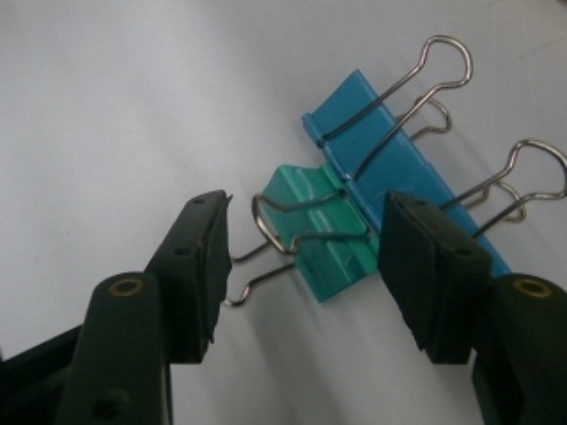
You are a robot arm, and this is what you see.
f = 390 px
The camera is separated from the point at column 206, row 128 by 5.8 in.
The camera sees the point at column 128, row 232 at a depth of 5.2 in.
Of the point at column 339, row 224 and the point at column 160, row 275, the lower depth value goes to the point at column 160, row 275.
